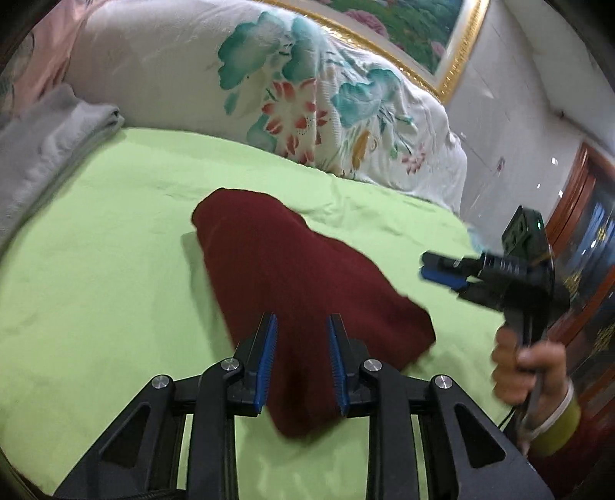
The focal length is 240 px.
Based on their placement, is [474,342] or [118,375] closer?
[118,375]

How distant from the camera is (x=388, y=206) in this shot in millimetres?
622

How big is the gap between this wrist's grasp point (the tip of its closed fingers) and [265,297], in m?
0.056

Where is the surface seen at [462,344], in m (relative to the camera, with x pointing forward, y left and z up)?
(0.313, -0.269, -0.144)

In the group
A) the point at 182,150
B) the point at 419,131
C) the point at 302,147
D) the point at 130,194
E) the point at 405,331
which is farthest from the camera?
the point at 419,131

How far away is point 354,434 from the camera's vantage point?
169 mm

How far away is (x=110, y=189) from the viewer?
261 millimetres

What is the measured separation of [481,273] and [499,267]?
23 millimetres

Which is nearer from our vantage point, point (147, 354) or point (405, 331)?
point (147, 354)

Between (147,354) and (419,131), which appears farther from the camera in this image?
(419,131)

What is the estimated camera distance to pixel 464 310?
396mm

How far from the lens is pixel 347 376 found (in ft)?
0.241

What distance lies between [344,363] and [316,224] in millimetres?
385

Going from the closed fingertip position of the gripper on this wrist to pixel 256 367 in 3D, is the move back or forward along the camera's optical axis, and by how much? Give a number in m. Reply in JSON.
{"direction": "back", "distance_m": 0.053}

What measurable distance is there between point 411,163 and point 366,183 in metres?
0.210

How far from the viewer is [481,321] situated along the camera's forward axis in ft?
1.282

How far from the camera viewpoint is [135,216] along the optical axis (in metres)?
0.257

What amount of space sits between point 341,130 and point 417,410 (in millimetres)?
643

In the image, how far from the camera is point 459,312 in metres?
0.385

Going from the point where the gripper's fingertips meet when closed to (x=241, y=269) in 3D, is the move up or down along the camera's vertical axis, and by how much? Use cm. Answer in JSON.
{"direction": "up", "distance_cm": 2.5}

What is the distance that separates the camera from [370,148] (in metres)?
0.636

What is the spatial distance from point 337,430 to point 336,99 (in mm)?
650

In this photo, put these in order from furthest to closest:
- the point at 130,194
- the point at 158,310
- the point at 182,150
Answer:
1. the point at 182,150
2. the point at 130,194
3. the point at 158,310

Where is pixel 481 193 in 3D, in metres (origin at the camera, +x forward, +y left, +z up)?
(1.239, -1.230, 0.440)

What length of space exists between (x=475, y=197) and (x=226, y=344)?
5.543ft

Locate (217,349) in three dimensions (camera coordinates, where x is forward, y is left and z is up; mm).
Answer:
(190, 75, -81)

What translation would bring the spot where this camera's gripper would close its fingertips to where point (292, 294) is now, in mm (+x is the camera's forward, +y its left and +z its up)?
(49, 7, 7)
